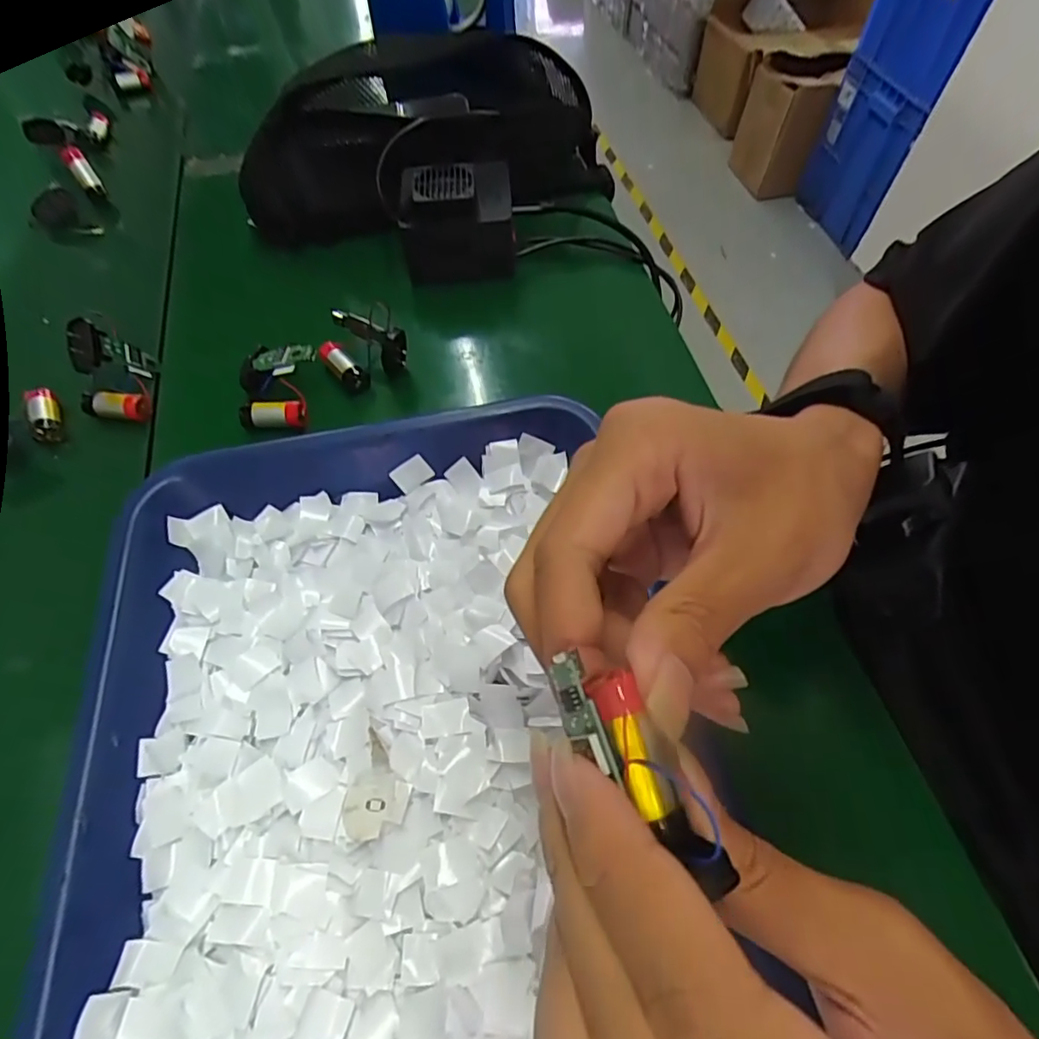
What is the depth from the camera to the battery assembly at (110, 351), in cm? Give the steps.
Opposite edges: (90, 320), (90, 416)
Physical span parallel to the image plane ≈ 5.9 cm
Apparent span = 416 - 320 = 96 px
Focal length ≈ 570 px
Depth = focal length * physical span / apparent span = 570 * 5.9 / 96 = 35.0 cm
